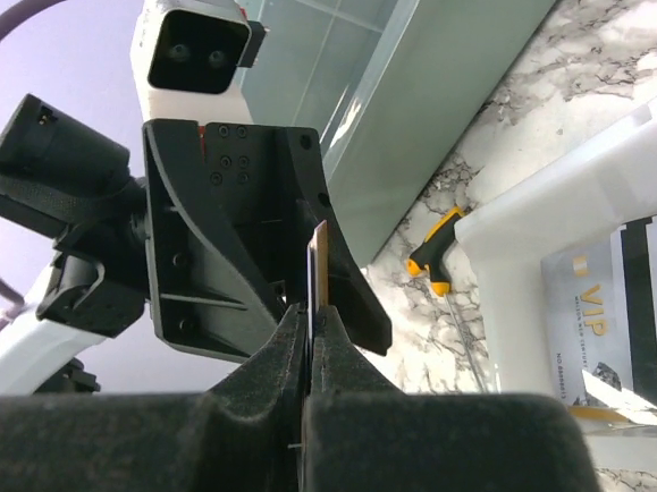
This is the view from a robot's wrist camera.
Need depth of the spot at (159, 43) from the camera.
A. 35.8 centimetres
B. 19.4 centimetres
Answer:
B. 19.4 centimetres
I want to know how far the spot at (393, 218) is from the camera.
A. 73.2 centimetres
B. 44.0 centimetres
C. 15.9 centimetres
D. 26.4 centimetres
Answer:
B. 44.0 centimetres
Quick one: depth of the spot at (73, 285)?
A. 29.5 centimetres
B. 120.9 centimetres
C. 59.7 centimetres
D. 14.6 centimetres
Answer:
A. 29.5 centimetres
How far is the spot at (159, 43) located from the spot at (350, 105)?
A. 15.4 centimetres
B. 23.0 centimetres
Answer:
A. 15.4 centimetres
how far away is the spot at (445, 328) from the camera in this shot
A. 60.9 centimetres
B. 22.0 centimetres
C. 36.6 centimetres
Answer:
C. 36.6 centimetres
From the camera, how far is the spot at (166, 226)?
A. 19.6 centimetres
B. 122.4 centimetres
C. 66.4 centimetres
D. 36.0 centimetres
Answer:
A. 19.6 centimetres
